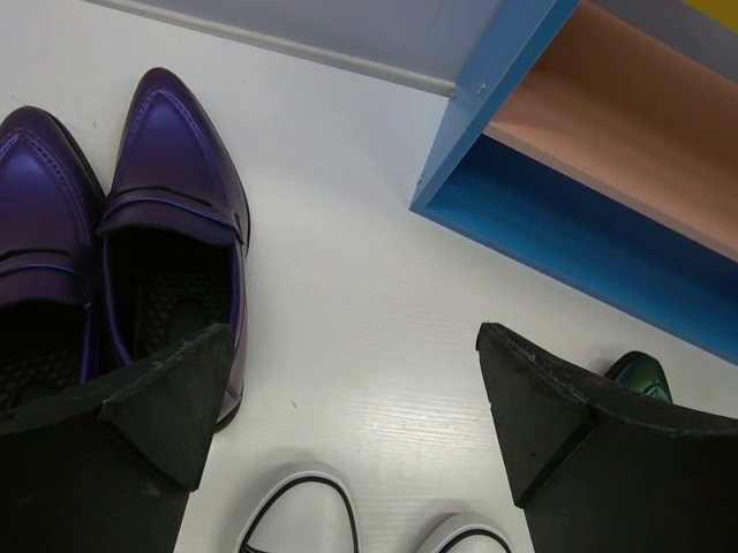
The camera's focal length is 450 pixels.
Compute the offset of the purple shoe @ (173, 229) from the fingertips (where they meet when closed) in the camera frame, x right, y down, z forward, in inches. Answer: (-4.8, -2.0, 5.4)
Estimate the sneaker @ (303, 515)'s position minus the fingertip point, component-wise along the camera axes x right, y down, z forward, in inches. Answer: (-1.5, 5.4, 5.7)
